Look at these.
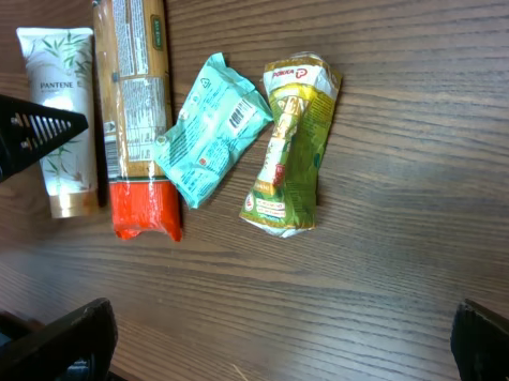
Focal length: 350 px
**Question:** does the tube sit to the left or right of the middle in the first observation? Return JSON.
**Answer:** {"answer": "left"}

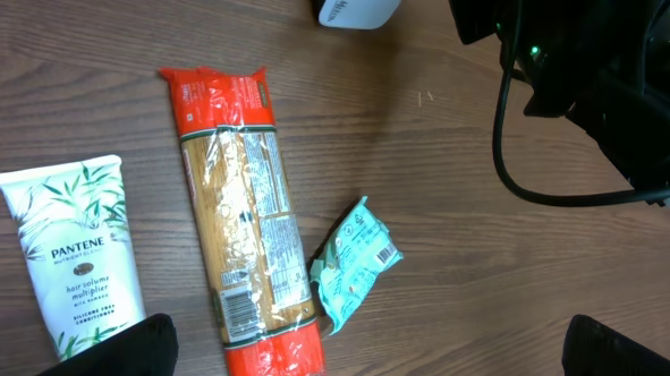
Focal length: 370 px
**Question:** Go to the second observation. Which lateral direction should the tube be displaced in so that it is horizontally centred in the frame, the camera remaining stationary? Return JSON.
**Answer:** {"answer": "right"}

